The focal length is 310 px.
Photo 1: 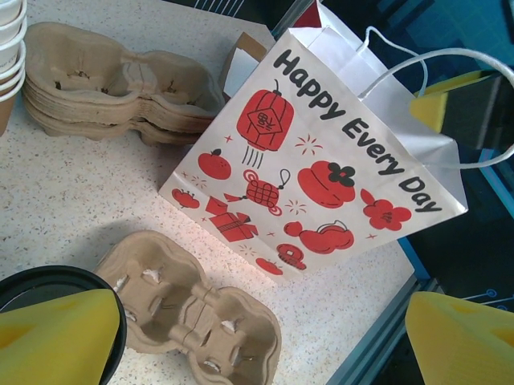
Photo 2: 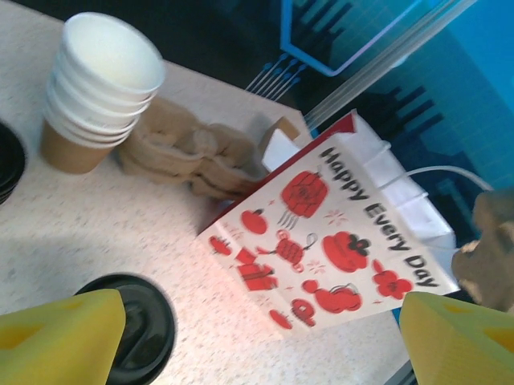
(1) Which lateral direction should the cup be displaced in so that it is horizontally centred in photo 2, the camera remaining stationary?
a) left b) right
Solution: b)
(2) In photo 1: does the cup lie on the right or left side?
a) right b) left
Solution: b)
